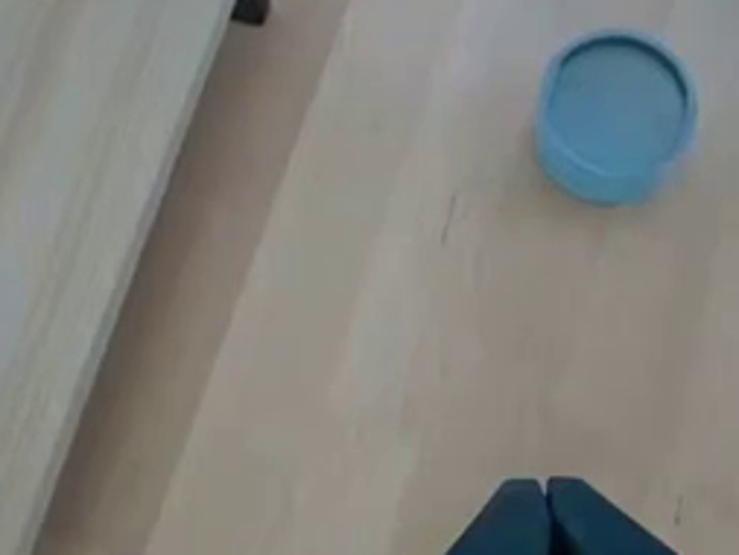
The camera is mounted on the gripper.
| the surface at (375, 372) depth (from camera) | 39.7 cm |
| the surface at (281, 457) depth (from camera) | 39.1 cm |
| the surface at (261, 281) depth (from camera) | 41.2 cm |
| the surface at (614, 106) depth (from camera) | 39.6 cm |
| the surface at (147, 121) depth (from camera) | 38.6 cm |
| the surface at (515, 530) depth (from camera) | 8.7 cm |
